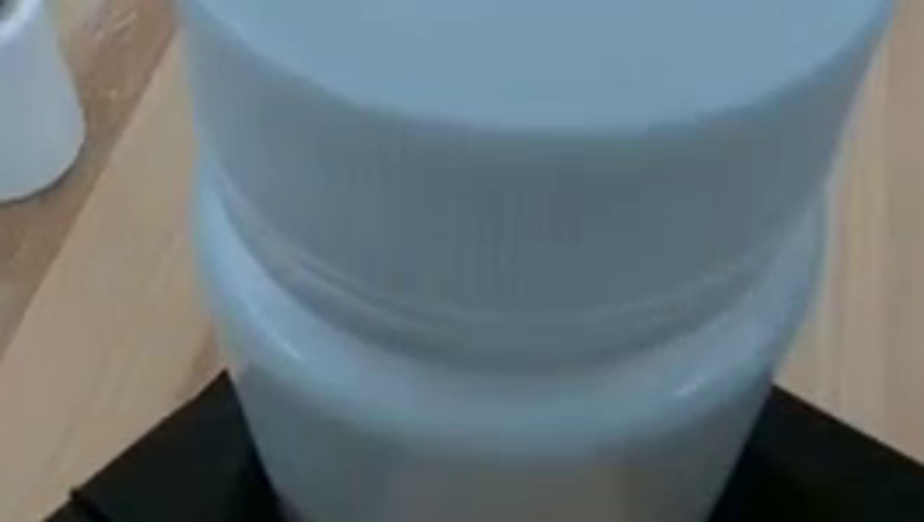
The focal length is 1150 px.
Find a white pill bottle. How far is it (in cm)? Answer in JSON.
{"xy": [519, 99], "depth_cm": 4.8}
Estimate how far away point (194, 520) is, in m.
0.072
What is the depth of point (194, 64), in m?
0.056
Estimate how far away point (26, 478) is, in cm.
23.4
